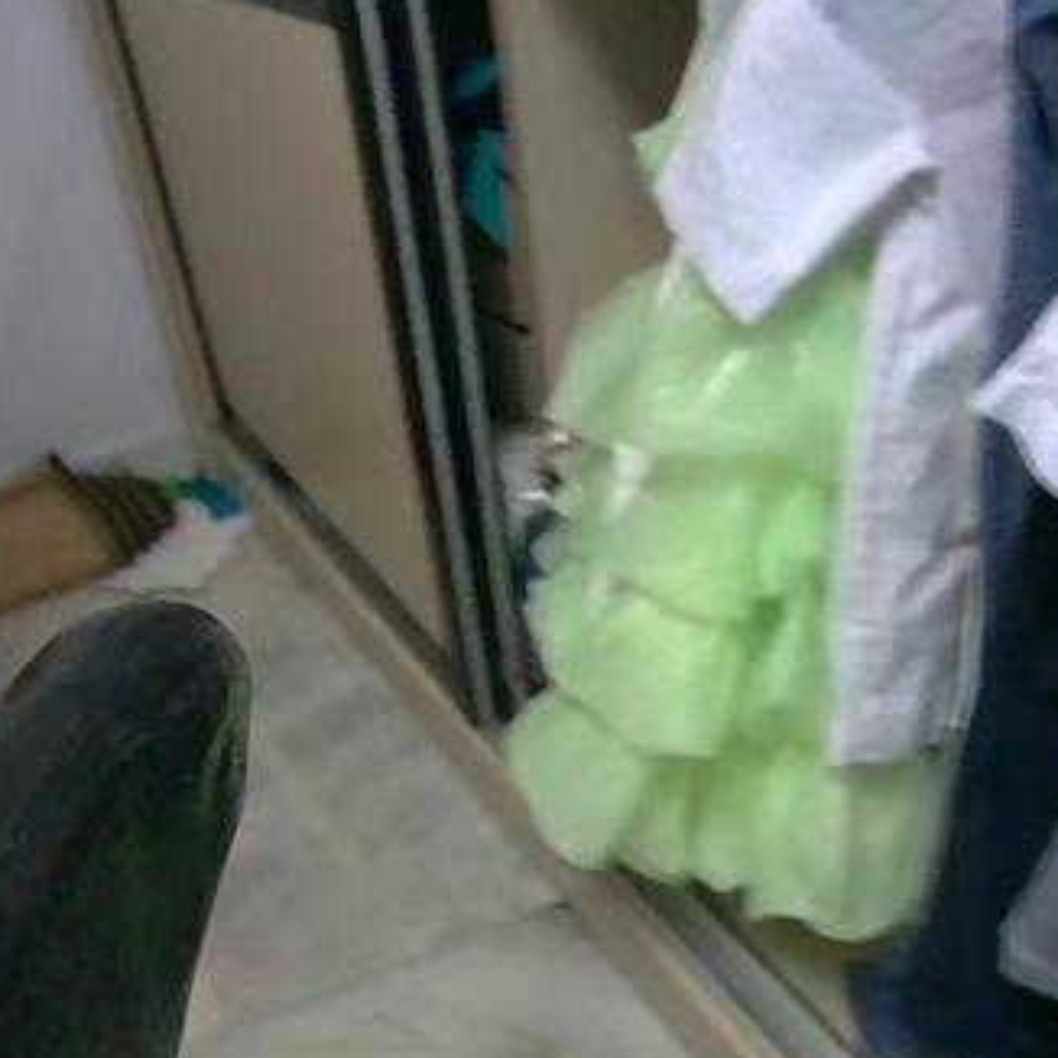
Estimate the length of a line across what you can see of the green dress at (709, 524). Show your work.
True size ≈ 39.1 cm
Edge pixels: (686, 260), (742, 903)
Size in pixels = sqrt((742 - 686)^2 + (903 - 260)^2) = 645 px
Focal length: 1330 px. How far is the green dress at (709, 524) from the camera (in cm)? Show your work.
Distance = focal length * true size / size in pixels = 1330 * 39.1 / 645 = 80.6 cm
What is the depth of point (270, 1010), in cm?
106.5
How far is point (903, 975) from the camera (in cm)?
83.8
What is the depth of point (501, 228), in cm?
112.0
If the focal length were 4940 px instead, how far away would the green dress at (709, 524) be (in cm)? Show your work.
Distance = focal length * true size / size in pixels = 4940 * 39.1 / 645 = 299.5 cm
